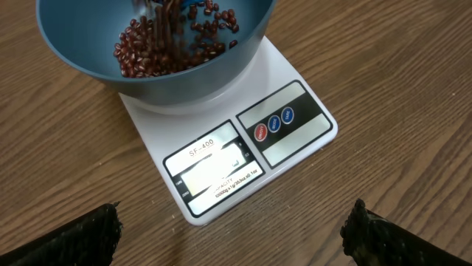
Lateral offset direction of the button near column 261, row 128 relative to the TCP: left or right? Right, judging by the image.
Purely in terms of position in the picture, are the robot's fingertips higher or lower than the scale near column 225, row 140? In the picture, the robot's fingertips appear lower than the scale near column 225, row 140.
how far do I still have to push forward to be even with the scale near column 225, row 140 About 0.11 m, forward only.
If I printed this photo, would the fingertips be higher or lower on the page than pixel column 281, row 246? In the photo, the fingertips appear higher than pixel column 281, row 246.
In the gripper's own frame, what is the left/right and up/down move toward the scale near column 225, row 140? You'd move 0.01 m to the left and 0.02 m down.
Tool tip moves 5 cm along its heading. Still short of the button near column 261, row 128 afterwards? Yes
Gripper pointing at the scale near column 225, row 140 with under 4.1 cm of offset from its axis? Yes
